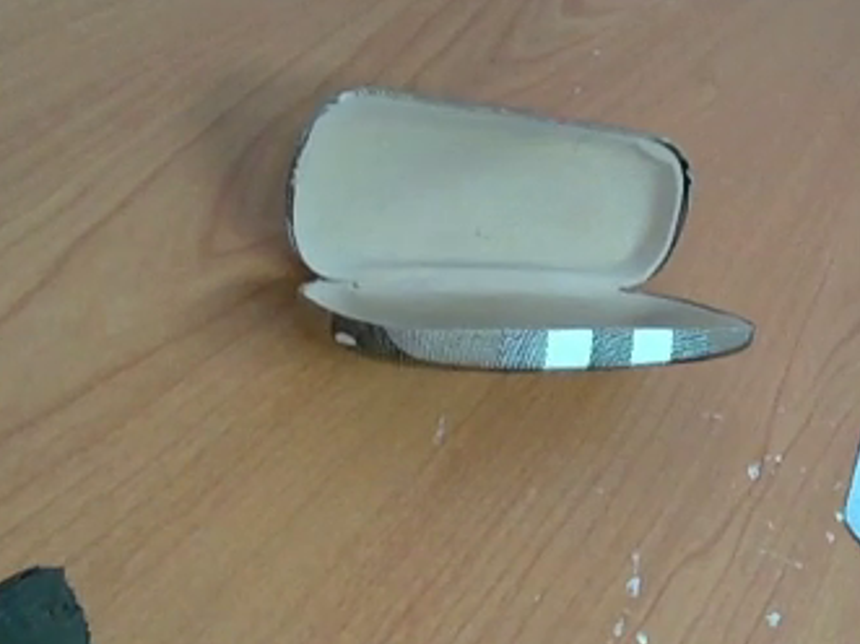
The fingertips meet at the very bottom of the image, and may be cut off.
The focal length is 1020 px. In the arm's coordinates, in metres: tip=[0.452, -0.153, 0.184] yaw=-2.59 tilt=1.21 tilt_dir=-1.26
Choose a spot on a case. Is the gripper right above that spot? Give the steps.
Case: pixel (474, 237)
Where the gripper would land: below the image
Gap right in the image ≈ 0.060 m
Gap up in the image ≈ 0.198 m
Image right, in the arm's axes = (cos(yaw), sin(yaw)) = (cos(-2.59), sin(-2.59)) = (-0.852, -0.524)
Image up, in the arm's axes = (-sin(yaw), cos(yaw)) = (0.524, -0.852)
Move = gap right × image right + gap up × image up = 0.060 × (-0.852, -0.524) + 0.198 × (0.524, -0.852) = (0.053, -0.200) m
Goal = tip + move = (0.452, -0.153) + (0.053, -0.200) = (0.505, -0.353) m
Distance to move = √(0.053² + (-0.200)²) = 0.207 m
Lined up (within 0.02 m)? 0.207 ≥ 0.02, so no
